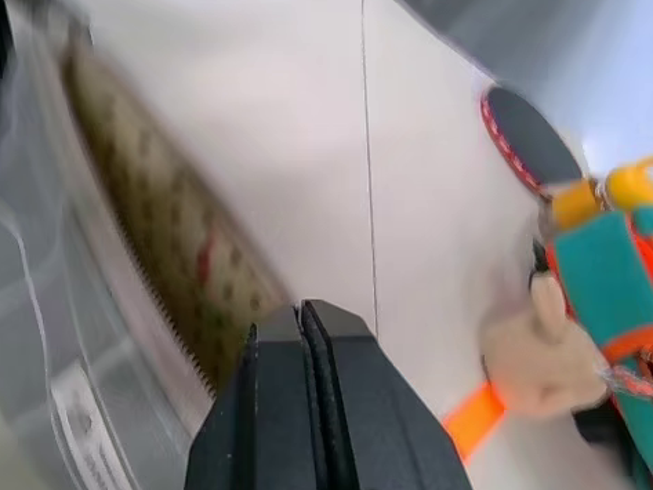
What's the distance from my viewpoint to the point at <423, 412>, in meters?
Depth: 0.068 m.
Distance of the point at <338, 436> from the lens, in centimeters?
I'd say 6.3 cm.
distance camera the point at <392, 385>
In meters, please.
It's about 0.070 m away.
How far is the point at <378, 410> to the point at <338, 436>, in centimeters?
approx 0.6 cm
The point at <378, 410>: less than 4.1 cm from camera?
No.
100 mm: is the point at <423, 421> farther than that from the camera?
No.
